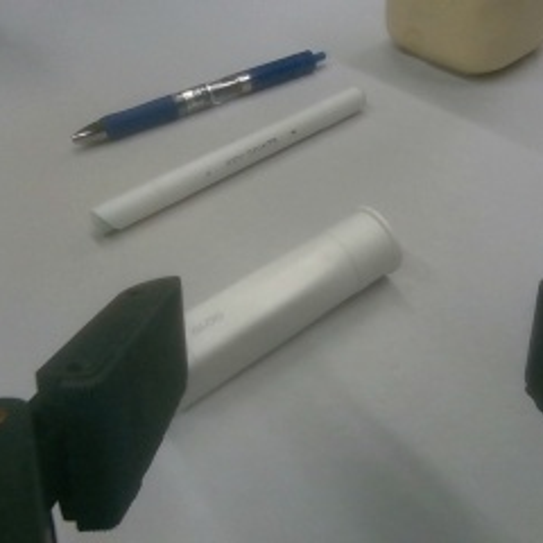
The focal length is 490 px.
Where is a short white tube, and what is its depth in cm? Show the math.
Position in the image: (256, 313)
Endpoints: (255, 272), (295, 332)
Span in pixels = sqrt((295 - 255)^2 + (332 - 272)^2) = 72 px
Physical span ≈ 2.4 cm
Distance from the camera = focal length * physical span / span in pixels = 490 * 2.4 / 72 = 16.3 cm
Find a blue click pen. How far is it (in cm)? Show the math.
Position in the image: (197, 98)
Endpoints: (73, 140), (324, 56)
Span in pixels = sqrt((324 - 73)^2 + (140 - 56)^2) = 265 px
Physical span ≈ 14.8 cm
Distance from the camera = focal length * physical span / span in pixels = 490 * 14.8 / 265 = 27.4 cm
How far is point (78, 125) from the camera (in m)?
0.263
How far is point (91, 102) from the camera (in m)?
0.277
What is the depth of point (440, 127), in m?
0.249
